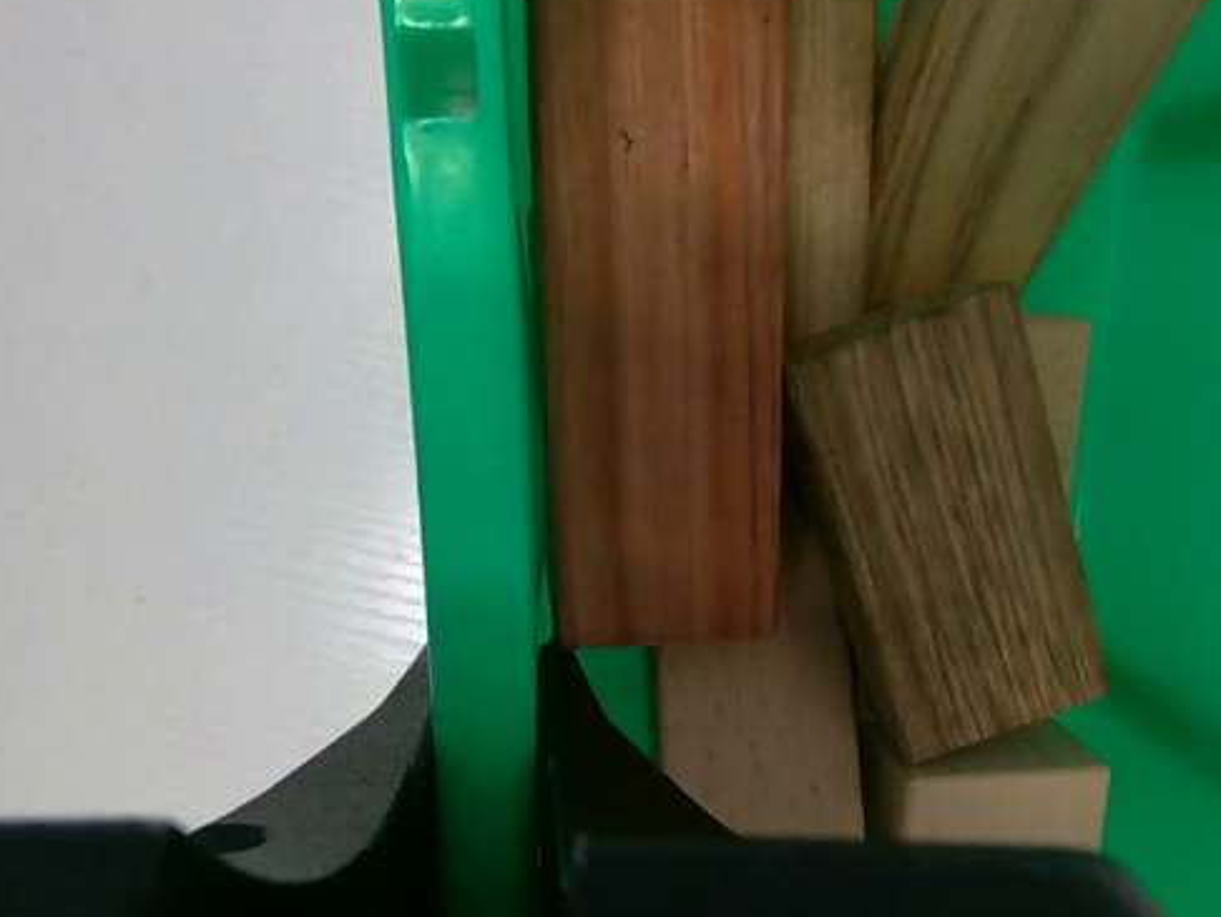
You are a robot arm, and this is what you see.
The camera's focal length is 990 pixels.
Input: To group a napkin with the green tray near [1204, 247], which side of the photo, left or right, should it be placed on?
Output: right
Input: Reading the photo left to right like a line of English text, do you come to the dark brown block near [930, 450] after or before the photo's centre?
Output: after
